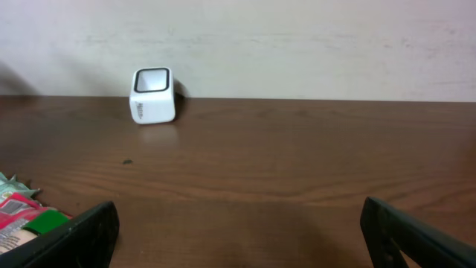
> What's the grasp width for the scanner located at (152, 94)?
89 mm.
